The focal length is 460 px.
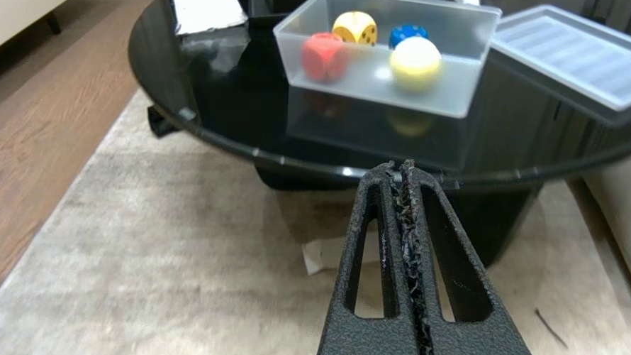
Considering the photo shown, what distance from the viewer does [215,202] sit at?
1.057 metres

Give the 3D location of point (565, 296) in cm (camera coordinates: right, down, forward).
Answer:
(45.8, 21.8, 80.3)

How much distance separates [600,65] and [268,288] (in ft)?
2.159

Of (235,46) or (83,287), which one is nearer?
(235,46)

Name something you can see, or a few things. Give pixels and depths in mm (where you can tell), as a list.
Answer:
- clear box [465,92]
- blue die [407,33]: 588 mm
- red die [323,56]: 556 mm
- yellow die [354,26]: 624 mm

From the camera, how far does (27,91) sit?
4.969ft

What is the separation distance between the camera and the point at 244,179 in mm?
1111

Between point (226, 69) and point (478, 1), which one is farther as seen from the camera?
point (478, 1)

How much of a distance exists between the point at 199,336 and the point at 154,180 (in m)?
0.466

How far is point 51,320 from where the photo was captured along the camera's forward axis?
2.793 ft

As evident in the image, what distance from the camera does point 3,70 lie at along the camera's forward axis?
164.0 cm

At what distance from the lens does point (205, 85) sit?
62.0 centimetres

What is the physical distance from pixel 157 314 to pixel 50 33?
149.5 cm

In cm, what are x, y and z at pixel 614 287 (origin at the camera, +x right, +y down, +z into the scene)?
(55.8, 20.6, 80.8)

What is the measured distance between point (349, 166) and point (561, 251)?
62.5 centimetres

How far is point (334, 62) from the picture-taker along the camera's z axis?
556 millimetres

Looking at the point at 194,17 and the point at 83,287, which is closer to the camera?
the point at 194,17

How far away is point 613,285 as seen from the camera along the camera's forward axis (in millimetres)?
813
